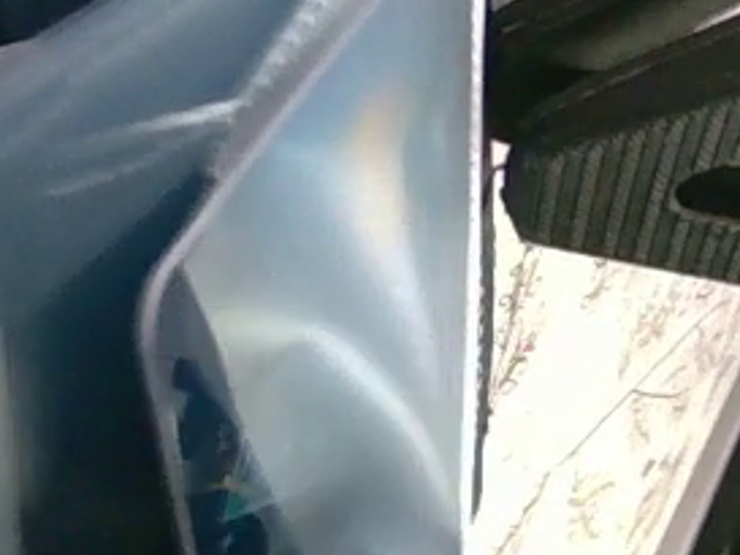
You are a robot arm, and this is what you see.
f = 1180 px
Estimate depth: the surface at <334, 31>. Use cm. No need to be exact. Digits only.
8
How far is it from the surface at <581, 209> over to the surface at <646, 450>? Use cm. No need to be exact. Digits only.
19
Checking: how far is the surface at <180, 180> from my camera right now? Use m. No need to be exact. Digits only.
0.07
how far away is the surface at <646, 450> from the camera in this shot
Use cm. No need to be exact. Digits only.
29
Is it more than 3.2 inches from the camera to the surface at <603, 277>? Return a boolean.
true
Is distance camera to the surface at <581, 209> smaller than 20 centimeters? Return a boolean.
true
